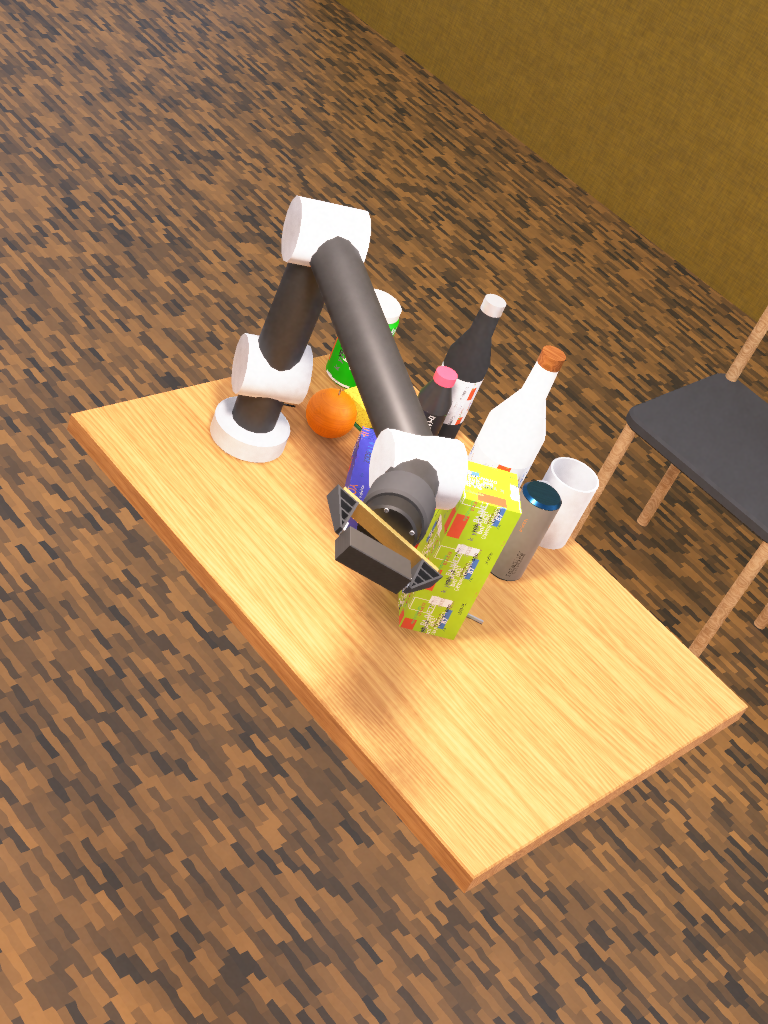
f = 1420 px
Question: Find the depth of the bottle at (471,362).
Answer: ~1.91 m

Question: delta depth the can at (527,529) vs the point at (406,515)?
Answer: ~0.38 m

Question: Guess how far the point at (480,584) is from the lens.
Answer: ~1.65 m

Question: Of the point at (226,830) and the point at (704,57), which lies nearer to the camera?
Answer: the point at (226,830)

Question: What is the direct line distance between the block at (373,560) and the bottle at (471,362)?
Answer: ~0.63 m

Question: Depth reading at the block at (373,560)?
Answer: ~1.34 m

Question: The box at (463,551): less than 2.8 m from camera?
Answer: yes

